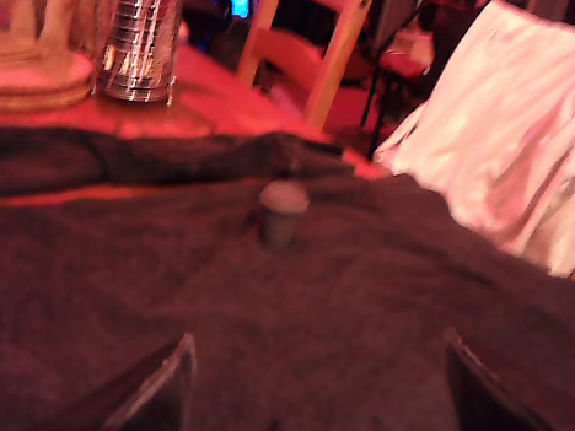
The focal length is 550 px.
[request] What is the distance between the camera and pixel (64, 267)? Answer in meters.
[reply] 0.347 meters
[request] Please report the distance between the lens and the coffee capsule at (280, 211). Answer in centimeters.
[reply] 39.7 centimeters
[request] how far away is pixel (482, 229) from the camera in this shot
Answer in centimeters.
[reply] 67.3 centimeters
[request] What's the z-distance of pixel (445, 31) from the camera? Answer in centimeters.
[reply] 76.2 centimeters
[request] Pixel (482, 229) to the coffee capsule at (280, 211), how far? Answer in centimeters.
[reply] 36.7 centimeters
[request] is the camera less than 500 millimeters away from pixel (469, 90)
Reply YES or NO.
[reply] NO
